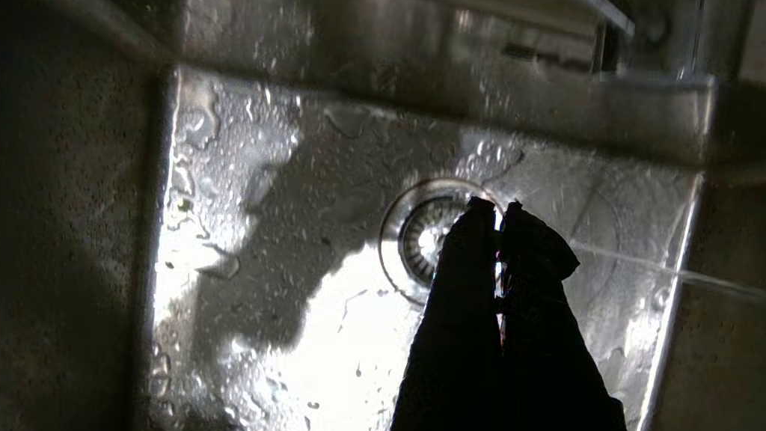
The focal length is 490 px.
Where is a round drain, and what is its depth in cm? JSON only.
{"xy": [425, 211], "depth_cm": 41.7}
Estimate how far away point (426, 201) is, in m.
0.415
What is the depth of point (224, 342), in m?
0.404
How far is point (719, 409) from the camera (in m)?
0.404
